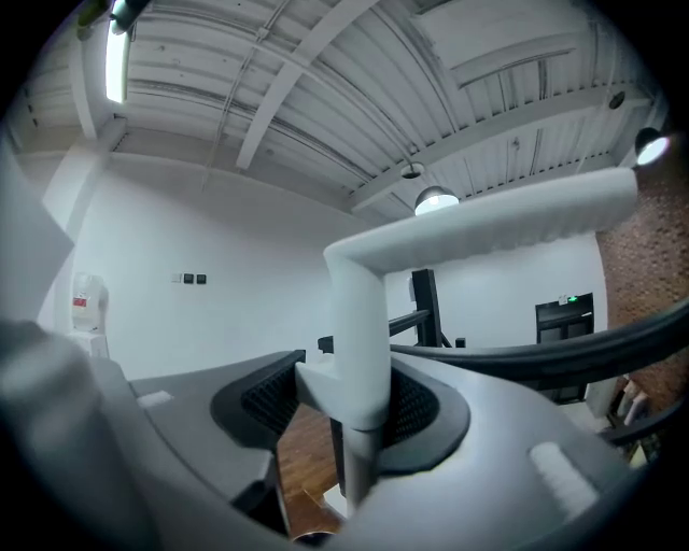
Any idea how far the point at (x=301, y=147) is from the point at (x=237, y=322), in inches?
85.9
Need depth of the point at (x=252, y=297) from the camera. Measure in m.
1.599
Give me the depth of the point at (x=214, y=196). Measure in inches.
56.4
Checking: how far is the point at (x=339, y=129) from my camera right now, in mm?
1543
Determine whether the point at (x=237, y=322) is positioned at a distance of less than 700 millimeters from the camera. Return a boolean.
False
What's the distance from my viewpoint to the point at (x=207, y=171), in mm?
1341
